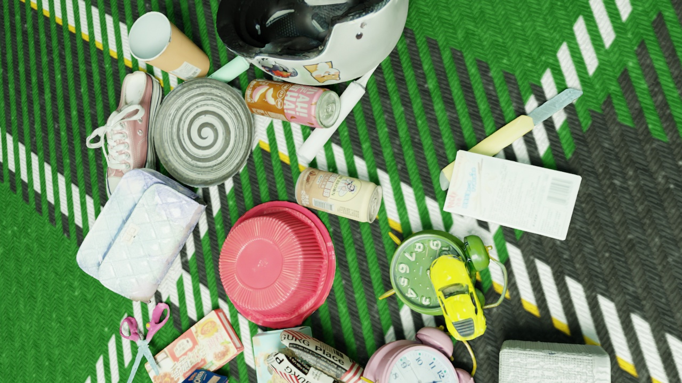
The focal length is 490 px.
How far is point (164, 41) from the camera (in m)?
0.754
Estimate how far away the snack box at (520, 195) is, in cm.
64.2
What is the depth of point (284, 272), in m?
0.688
